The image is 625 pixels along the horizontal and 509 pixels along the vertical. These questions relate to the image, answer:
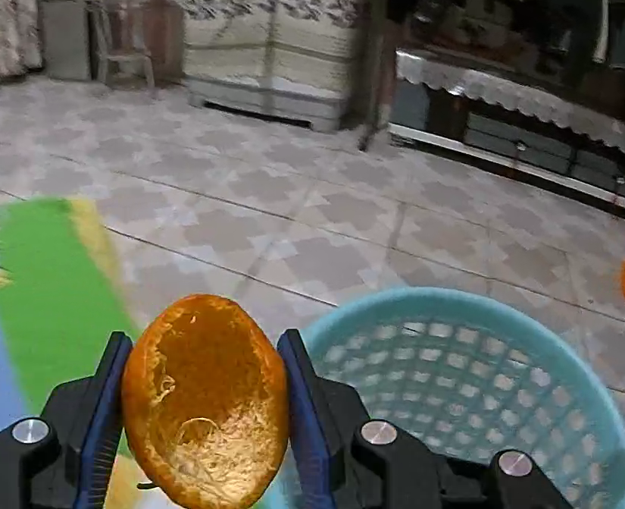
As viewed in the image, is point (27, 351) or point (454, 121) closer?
point (27, 351)

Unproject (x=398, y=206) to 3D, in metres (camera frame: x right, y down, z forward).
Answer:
(0.289, -0.153, 1.531)

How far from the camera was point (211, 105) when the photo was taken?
84.01 inches

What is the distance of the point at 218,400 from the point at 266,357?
0.014 m

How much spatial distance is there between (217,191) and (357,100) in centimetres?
98.0

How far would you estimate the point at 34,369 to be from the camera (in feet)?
0.786

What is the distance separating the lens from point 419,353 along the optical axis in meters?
0.357

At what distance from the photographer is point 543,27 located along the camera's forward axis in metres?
1.501

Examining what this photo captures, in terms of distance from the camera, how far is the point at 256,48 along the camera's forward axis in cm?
184.4

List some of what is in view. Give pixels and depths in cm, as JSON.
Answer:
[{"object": "basket", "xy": [567, 358], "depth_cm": 30.4}, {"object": "orange peel", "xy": [206, 414], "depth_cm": 9.4}]

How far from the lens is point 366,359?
0.342 m

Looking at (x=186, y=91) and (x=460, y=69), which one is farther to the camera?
(x=186, y=91)

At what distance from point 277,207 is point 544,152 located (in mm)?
1225

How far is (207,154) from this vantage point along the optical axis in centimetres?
166.8

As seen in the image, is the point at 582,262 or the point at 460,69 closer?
the point at 582,262

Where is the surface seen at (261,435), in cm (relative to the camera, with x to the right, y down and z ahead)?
(-0.9, 3.8, 9.4)

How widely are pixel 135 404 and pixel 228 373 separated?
21 mm

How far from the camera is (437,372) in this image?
0.366 meters
